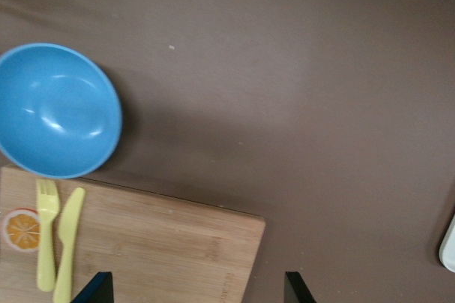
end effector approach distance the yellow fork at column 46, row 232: 19.3 cm.
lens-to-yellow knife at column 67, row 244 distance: 37.0 cm.
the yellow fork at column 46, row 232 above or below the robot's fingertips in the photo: Above.
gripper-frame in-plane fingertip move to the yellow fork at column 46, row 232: 20.3 cm to the left / 3.5 cm down.
